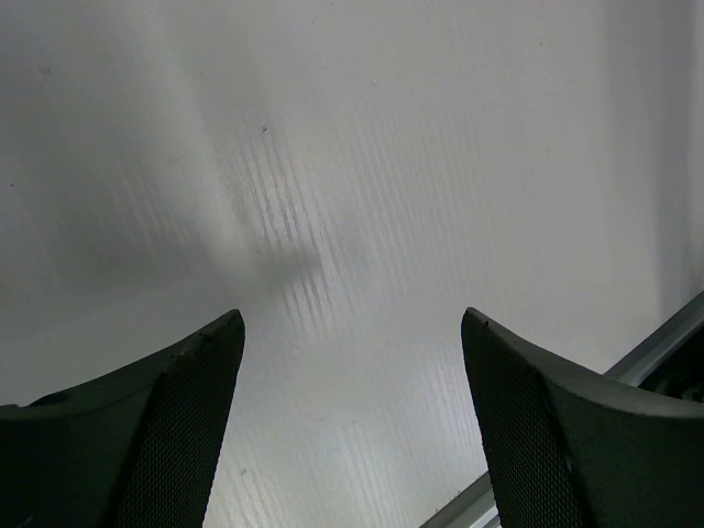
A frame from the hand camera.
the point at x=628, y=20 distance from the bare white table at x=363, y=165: 22.1 cm
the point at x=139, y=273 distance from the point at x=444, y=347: 15.7 cm
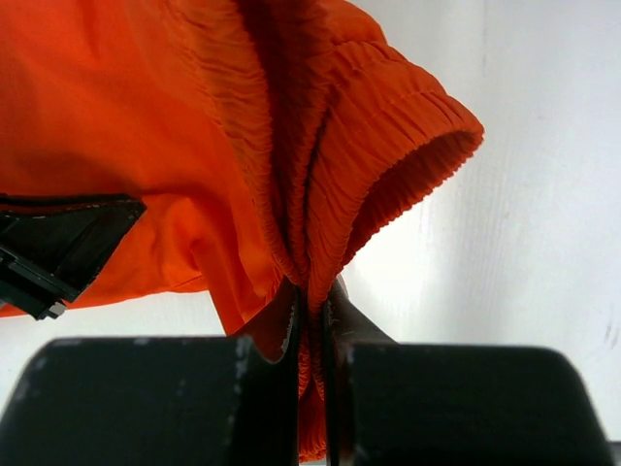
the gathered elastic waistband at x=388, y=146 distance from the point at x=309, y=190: 3.1 cm
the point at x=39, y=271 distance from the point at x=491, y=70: 37.6 cm
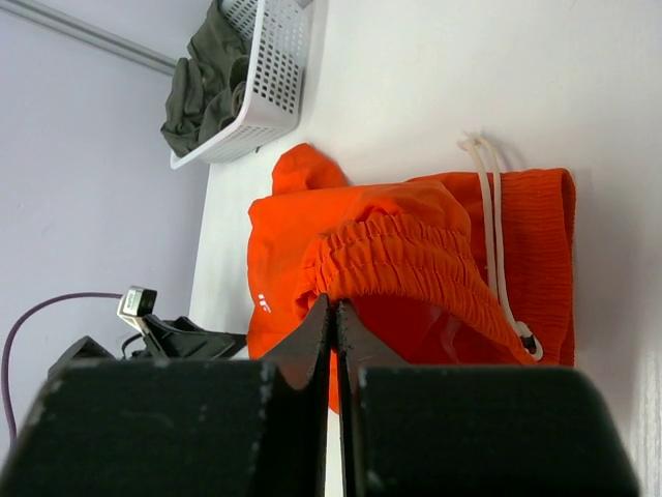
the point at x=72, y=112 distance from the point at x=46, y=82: 6.5 cm
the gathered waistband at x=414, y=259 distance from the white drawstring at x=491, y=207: 15.4 cm
